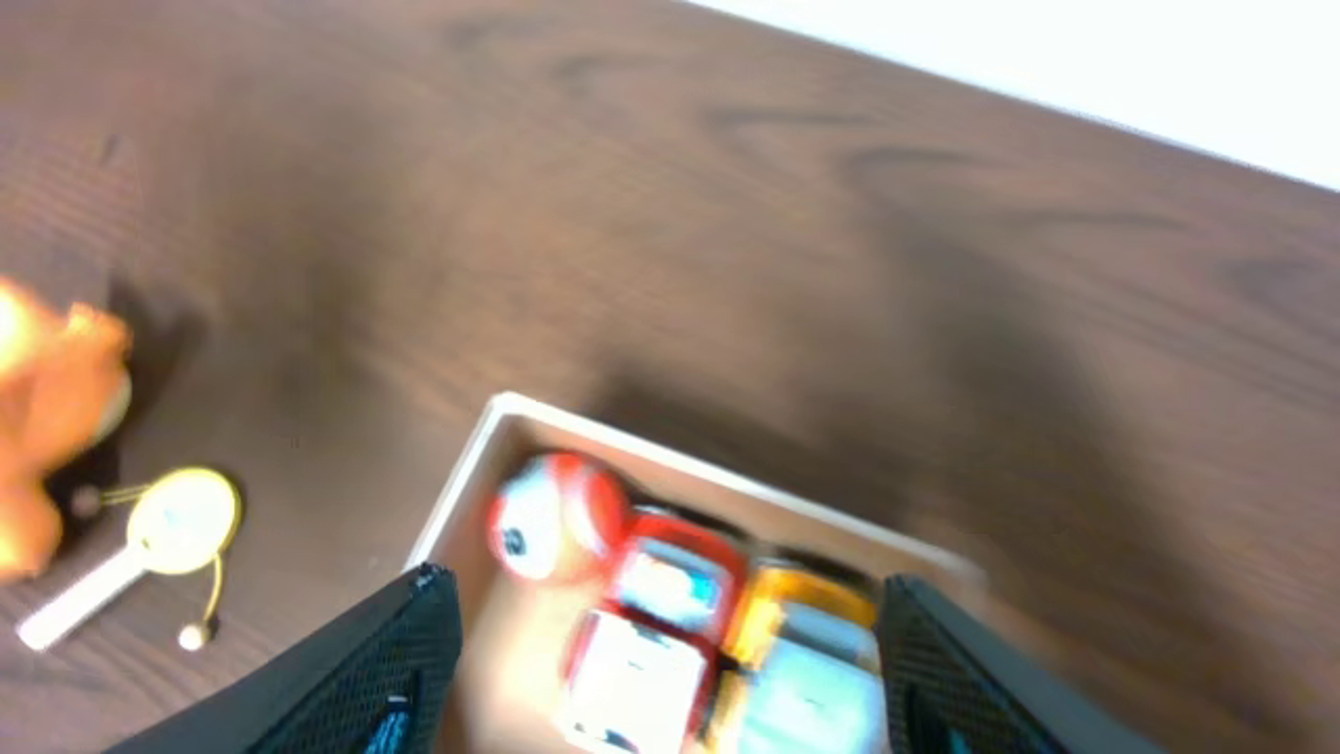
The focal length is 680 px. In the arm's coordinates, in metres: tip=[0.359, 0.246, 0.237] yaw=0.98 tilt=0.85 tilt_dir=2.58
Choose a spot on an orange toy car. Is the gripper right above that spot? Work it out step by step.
Orange toy car: at (807, 627)
Spot straight below the gripper: (676, 657)
Error right in the image ≈ 0.050 m
Error up in the image ≈ 0.011 m
Image right, in the arm's axes = (cos(yaw), sin(yaw)) = (cos(0.98), sin(0.98)) = (0.557, 0.830)
Image up, in the arm's axes = (-sin(yaw), cos(yaw)) = (-0.830, 0.557)
Move = error right × image right + error up × image up = 0.050 × (0.557, 0.830) + 0.011 × (-0.830, 0.557) = (0.019, 0.048) m
New position = tip + move = (0.359, 0.246) + (0.019, 0.048) = (0.378, 0.294) m
Distance to move = √(0.019² + 0.048²) = 0.052 m
Lined up (within 0.02 m)? 0.052 ≥ 0.02, so no
